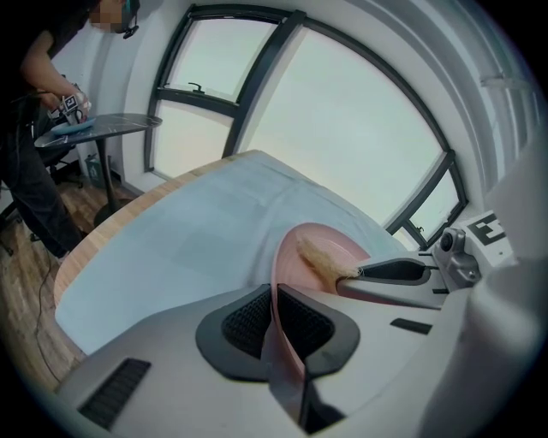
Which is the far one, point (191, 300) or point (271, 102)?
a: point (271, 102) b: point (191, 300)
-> a
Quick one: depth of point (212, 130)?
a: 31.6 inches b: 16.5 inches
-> a
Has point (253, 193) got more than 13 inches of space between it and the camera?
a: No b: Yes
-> a
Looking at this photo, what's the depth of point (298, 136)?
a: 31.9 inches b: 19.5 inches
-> a
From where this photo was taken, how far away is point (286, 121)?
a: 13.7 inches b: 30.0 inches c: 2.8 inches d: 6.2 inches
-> b
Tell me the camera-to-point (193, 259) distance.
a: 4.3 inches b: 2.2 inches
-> a
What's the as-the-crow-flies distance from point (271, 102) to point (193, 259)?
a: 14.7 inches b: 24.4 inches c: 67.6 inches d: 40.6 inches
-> d
